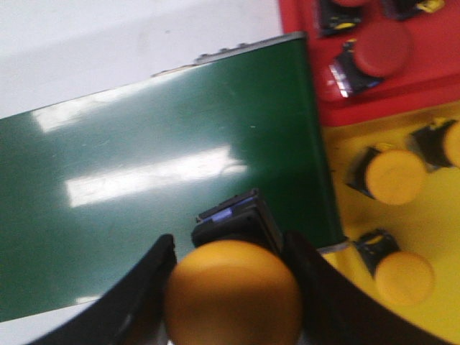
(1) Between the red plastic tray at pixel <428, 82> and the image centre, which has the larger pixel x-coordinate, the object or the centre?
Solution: The object
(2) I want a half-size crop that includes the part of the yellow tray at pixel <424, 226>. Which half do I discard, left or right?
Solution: Left
